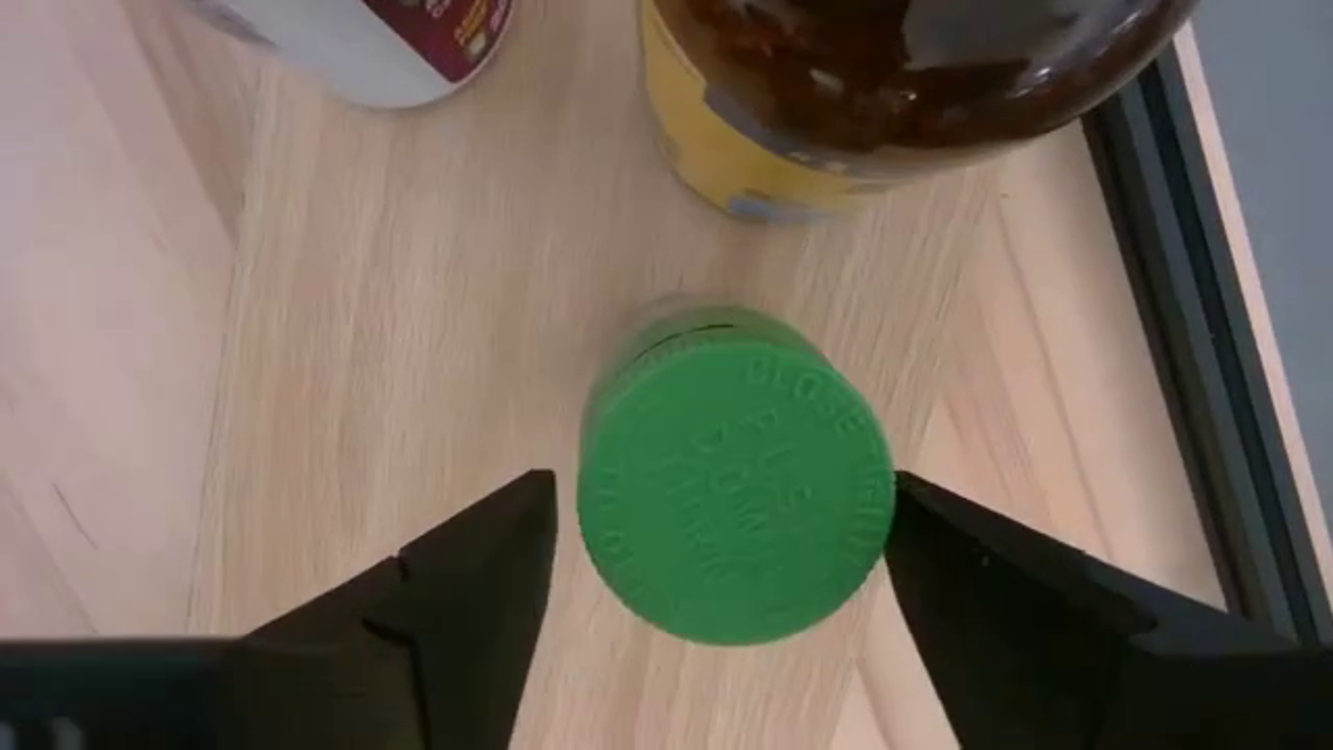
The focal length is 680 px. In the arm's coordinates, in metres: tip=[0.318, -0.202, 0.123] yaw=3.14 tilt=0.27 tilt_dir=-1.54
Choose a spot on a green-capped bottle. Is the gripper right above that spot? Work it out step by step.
Green-capped bottle: at (734, 501)
Spot straight below the gripper: (727, 494)
Error right in the picture ≈ -0.001 m
Error up in the picture ≈ 0.004 m
Picture right, in the arm's axes = (cos(yaw), sin(yaw)) = (cos(3.14), sin(3.14)) = (-1.000, 0.002)
Picture up, in the arm's axes = (-sin(yaw), cos(yaw)) = (-0.002, -1.000)
Move = error right · picture right + error up · picture up = -0.001 · (-1.000, 0.002) + 0.004 · (-0.002, -1.000) = (0.001, -0.004) m
Goal = tip + move = (0.318, -0.202) + (0.001, -0.004) = (0.319, -0.206) m
Length of the move = √(0.001² + (-0.004)²) = 0.004 m
Lined up (within 0.02 m)? 0.004 < 0.02, so yes
